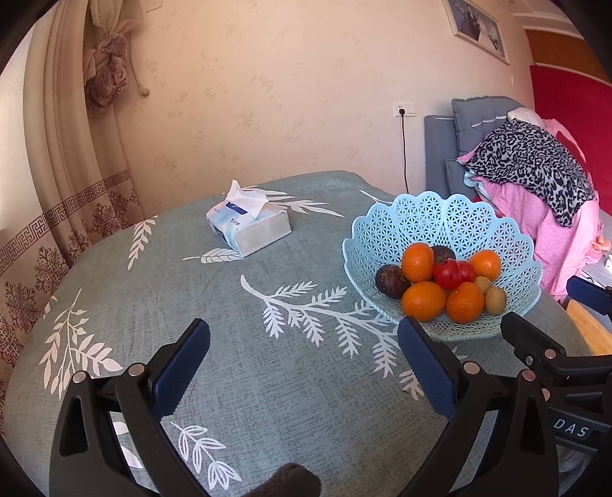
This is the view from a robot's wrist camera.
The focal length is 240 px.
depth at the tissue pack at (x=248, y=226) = 32 centimetres
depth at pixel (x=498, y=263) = 18 centimetres
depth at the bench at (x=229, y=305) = 26 centimetres
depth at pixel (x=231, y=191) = 40 centimetres
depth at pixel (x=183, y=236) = 41 centimetres
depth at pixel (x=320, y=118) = 105 centimetres
